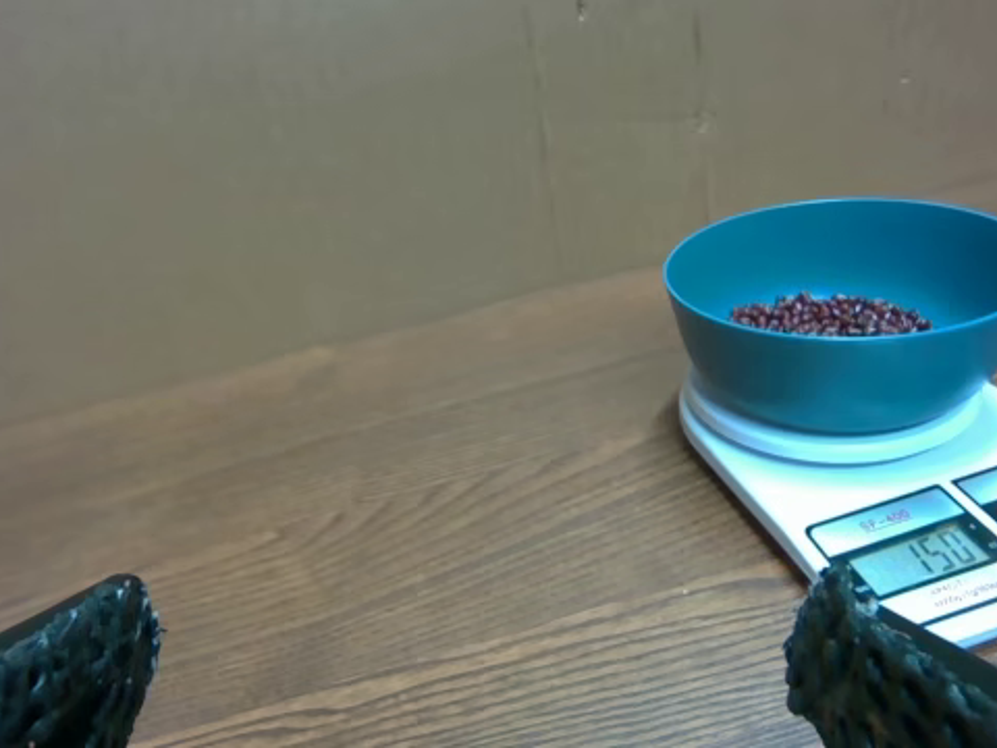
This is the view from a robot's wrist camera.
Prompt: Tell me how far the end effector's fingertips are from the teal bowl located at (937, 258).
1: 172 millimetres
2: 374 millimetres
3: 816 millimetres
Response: 2

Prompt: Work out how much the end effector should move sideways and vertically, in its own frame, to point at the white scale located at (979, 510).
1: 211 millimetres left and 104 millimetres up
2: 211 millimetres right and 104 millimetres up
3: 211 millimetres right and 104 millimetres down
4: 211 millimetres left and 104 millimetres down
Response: 3

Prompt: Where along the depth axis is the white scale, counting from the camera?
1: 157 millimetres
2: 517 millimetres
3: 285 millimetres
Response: 3

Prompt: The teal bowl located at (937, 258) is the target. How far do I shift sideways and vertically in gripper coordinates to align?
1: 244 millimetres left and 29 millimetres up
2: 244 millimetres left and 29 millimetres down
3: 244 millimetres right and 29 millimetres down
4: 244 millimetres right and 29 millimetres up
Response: 3

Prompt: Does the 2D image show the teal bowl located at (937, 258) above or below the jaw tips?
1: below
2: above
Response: 2

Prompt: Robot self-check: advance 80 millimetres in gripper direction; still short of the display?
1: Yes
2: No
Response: 1

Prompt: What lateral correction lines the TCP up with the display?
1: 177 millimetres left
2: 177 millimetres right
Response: 2

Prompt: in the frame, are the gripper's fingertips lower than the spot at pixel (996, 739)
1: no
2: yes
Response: 1

